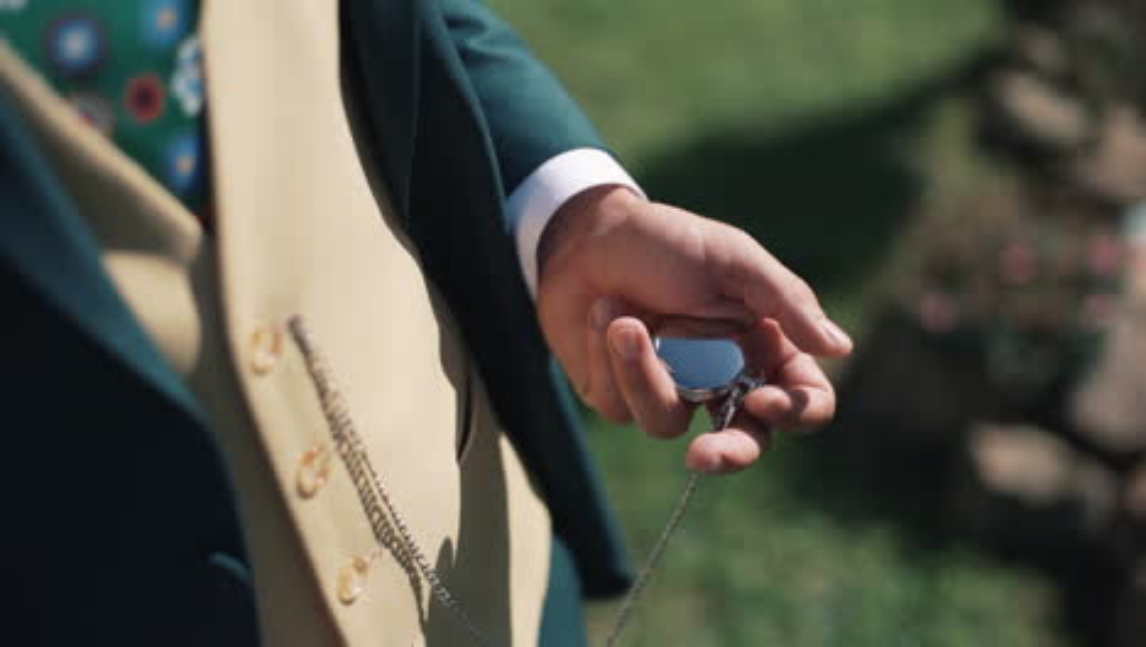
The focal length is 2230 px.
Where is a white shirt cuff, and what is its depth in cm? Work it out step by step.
Position in the image: (554, 197)
Edge pixels: (517, 258), (601, 150)
Apparent size = sqrt((601 - 517)^2 + (258 - 150)^2) = 137 px
True size: about 7.0 cm
Depth = focal length * true size / apparent size = 2230 * 7.0 / 137 = 113.9 cm
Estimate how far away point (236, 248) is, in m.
0.940
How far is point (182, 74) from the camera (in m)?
0.944
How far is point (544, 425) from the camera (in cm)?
120.1
